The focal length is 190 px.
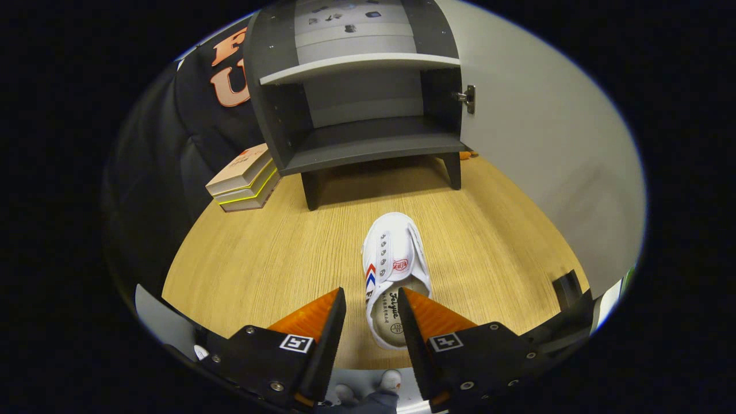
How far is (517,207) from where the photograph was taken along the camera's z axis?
0.990 feet

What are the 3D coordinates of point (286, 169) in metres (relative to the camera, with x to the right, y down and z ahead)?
(-0.144, -0.086, 0.286)

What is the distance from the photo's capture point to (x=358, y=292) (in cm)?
22.9

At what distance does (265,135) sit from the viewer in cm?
23.6

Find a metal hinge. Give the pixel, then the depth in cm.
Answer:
(468, 99), 21.3 cm

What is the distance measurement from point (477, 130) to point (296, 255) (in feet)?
1.224

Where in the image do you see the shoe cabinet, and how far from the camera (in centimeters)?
(368, 143), 33.0 centimeters

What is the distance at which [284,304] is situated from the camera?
0.727ft

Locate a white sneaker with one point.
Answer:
(390, 253)

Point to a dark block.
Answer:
(566,287)

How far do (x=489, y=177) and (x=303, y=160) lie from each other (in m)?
0.421

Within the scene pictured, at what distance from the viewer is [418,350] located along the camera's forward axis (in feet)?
0.215

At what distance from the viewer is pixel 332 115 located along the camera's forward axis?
472mm

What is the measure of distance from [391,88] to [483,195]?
409 millimetres

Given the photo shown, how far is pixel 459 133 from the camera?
30.6 cm

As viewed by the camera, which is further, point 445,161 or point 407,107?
point 407,107

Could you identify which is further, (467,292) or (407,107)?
(407,107)

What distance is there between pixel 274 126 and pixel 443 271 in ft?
1.188

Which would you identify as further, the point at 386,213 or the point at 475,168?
the point at 475,168

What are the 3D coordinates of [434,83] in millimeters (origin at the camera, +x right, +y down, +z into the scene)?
(142, -343, 309)

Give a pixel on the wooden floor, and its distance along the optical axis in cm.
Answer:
(259, 258), 29.6 cm

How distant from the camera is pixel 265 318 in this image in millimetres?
201
